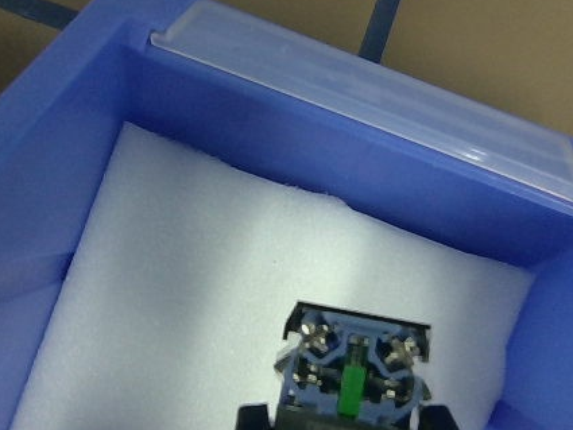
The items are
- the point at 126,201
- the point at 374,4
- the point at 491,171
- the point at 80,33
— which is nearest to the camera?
the point at 80,33

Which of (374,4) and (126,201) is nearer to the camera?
(126,201)

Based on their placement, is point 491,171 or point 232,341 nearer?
point 491,171

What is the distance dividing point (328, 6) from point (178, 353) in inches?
6.29

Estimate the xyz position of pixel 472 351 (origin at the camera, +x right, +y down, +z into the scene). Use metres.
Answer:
(0.074, 0.054, 0.247)

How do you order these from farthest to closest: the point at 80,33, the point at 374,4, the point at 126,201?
the point at 374,4 > the point at 126,201 > the point at 80,33

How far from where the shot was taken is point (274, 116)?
211 millimetres

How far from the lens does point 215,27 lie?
0.698 ft

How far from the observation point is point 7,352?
0.646 feet

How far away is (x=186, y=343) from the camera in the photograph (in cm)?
23.7

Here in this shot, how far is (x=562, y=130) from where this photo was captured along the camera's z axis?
28.3cm

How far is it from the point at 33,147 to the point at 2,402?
100 mm

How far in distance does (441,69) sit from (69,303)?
0.184 m

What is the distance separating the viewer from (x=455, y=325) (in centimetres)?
24.6

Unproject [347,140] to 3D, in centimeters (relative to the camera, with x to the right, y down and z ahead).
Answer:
(2.1, -2.5, 21.2)

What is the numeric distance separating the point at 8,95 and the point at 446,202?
0.485 ft

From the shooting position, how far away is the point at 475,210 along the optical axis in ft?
0.748

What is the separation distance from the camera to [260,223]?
240mm

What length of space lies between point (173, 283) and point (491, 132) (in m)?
0.129

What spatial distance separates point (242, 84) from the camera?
204 mm

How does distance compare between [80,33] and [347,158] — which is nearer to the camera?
[80,33]

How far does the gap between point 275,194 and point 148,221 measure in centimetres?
4.9

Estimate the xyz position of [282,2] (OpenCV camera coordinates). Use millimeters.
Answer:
(-2, -92, 273)
